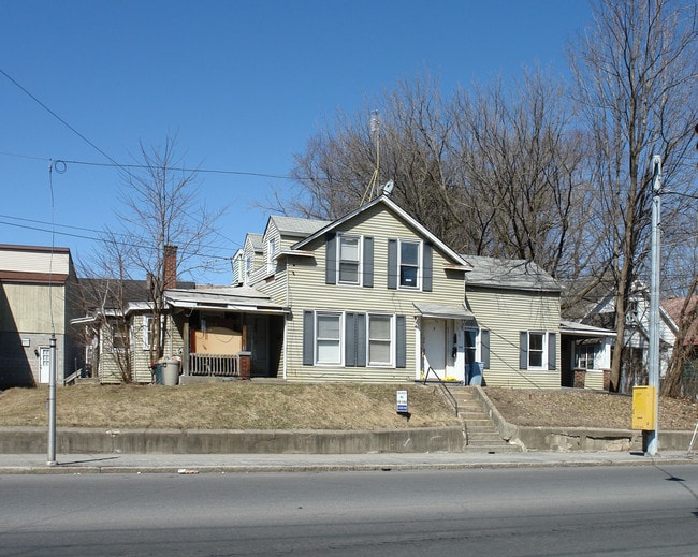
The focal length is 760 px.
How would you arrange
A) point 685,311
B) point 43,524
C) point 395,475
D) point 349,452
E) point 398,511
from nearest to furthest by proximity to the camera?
point 43,524 → point 398,511 → point 395,475 → point 349,452 → point 685,311

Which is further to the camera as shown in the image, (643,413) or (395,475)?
(643,413)

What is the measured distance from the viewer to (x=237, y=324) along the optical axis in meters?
27.2

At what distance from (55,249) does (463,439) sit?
26.2m

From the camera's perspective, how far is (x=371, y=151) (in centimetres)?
4622

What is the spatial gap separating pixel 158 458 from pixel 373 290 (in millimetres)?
12277

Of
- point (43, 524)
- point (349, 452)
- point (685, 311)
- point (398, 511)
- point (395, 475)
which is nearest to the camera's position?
point (43, 524)

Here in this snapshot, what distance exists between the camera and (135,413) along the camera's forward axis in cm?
1981

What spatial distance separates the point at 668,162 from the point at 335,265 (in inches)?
640

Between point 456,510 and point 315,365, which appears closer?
point 456,510

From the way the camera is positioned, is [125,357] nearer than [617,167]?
Yes

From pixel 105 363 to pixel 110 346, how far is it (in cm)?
160

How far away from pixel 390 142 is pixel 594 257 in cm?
1354

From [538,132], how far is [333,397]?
76.0ft

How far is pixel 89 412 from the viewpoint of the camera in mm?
19453

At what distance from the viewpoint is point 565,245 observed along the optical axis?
4172cm

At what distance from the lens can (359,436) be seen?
2061 cm

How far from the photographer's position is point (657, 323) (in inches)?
873

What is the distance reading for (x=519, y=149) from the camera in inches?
1622

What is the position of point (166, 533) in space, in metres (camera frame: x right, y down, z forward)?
(-2.28, 3.20, 9.56)

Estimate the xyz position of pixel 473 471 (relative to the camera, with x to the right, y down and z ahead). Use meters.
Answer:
(2.91, 4.54, 17.94)

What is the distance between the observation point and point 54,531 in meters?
9.45

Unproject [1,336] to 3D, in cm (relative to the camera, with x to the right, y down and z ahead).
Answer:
(-1669, 279, 3669)
